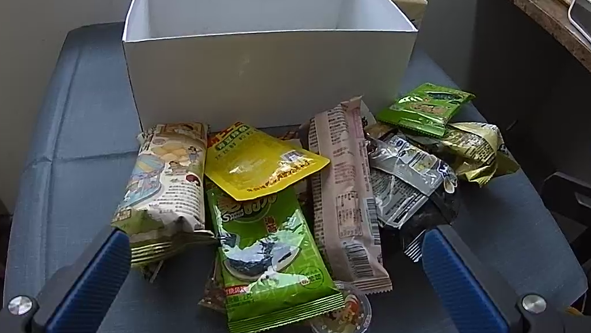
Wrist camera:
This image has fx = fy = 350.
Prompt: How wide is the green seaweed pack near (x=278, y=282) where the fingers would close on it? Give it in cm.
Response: That'd be about 7.0 centimetres.

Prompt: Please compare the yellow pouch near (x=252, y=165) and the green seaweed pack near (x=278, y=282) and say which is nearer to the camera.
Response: The green seaweed pack is closest.

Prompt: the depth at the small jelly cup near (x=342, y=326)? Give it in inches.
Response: Roughly 8.5 inches.

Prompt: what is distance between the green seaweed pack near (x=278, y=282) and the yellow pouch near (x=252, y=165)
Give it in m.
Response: Approximately 0.107 metres.

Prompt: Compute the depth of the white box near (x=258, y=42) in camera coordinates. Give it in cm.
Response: I'd say 30.7 centimetres.

